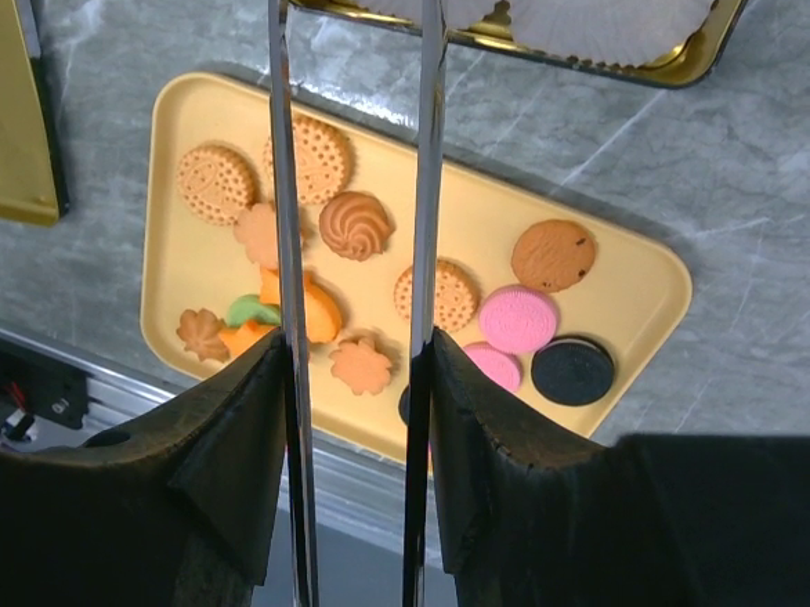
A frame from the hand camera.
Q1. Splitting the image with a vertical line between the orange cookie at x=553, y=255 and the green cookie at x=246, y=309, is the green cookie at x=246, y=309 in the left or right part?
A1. left

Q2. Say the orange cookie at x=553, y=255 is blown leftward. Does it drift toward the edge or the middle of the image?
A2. the middle

